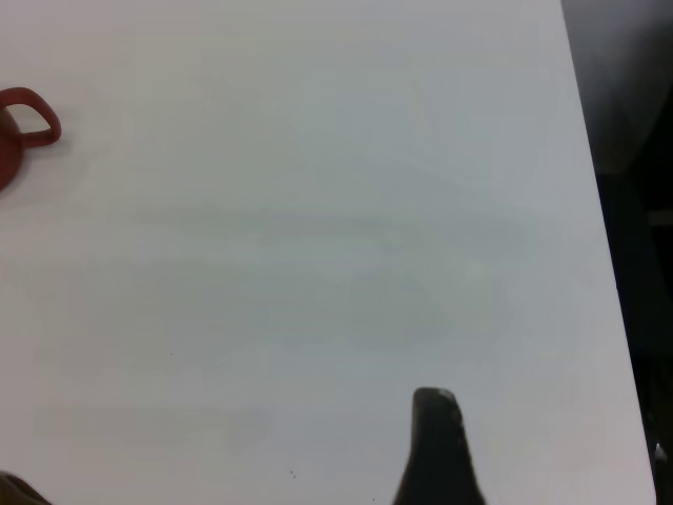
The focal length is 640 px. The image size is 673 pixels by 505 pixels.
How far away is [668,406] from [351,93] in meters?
0.468

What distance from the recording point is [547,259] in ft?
1.714

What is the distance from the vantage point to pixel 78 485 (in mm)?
438

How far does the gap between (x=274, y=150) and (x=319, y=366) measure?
20.5 cm

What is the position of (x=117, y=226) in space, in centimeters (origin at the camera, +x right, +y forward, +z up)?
(-17.7, 53.3, 2.6)

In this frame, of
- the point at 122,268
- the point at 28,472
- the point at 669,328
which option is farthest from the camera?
the point at 669,328

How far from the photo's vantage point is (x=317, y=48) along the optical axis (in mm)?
631

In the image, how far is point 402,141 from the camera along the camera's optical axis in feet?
1.897

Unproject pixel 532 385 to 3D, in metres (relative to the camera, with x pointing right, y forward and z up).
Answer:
(0.148, 0.473, -0.094)

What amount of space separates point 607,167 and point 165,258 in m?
0.993

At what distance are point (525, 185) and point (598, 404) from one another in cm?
19.3

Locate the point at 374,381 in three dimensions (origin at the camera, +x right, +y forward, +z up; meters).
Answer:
(0.033, 0.473, -0.091)

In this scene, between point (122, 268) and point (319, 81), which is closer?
point (122, 268)

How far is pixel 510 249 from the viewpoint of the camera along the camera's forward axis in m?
0.526

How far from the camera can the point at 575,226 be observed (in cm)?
53.7

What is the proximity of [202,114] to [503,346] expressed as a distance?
1.101 ft

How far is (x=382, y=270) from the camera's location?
517 mm

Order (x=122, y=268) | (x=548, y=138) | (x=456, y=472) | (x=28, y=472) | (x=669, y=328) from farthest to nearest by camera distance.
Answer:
(x=669, y=328), (x=548, y=138), (x=122, y=268), (x=28, y=472), (x=456, y=472)

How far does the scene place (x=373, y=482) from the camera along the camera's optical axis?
0.440 metres

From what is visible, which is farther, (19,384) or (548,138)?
(548,138)

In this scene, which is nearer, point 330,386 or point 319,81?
point 330,386

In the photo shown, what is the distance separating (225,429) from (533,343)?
238 millimetres

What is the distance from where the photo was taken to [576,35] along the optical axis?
967 mm
